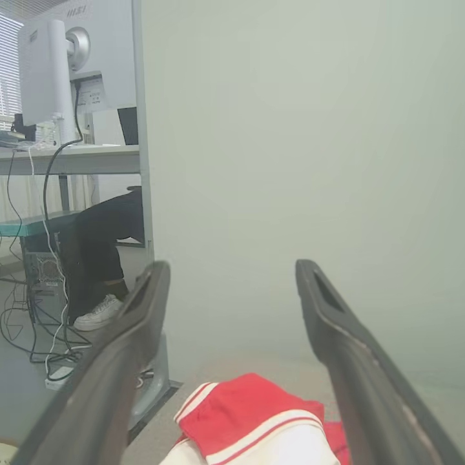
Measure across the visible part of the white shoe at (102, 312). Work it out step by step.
Physical size ≈ 22.4 cm
Endpoints: (80, 330), (119, 300)
Size in pixels = sqrt((119 - 80)^2 + (330 - 300)^2) = 49 px
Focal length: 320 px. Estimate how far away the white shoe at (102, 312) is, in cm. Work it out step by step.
Depth = focal length * physical size / size in pixels = 320 * 22.4 / 49 = 146.3 cm
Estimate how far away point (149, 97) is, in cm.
79.3
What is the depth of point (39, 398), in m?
1.04
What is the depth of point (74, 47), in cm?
109.7
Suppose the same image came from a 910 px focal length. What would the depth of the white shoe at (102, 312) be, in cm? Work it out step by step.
Depth = focal length * physical size / size in pixels = 910 * 22.4 / 49 = 416.0 cm
